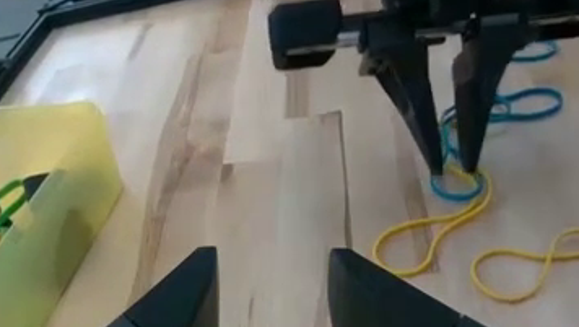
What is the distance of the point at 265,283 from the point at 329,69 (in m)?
0.219

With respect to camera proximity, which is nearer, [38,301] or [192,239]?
[38,301]

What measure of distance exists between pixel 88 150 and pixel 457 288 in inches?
9.38

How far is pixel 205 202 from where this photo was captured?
13.91 inches

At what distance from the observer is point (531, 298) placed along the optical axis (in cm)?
26.1

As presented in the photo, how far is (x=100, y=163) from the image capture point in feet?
1.155

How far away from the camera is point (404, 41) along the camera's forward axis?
283mm

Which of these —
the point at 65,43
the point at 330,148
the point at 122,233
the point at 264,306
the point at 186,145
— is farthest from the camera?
the point at 65,43

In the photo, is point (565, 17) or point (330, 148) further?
point (330, 148)

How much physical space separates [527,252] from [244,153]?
0.634ft

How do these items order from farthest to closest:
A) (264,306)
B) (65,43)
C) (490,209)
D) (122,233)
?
(65,43) > (122,233) > (490,209) > (264,306)

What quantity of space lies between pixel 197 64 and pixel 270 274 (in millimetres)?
272

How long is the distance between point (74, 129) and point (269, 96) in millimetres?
157

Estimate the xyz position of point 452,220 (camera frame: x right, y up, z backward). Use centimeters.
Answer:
(8.9, -3.2, -30.4)

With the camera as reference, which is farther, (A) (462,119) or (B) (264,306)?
(A) (462,119)

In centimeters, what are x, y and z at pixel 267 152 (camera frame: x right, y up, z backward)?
(-1.7, 0.8, -38.2)

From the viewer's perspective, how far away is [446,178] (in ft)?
1.082

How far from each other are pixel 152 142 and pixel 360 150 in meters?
0.169

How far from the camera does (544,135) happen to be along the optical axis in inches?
13.52

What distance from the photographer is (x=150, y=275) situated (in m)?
0.313

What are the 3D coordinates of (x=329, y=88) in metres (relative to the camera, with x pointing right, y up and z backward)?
(0.030, 0.059, -0.427)

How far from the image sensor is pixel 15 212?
0.348 metres

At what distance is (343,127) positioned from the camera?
387 mm
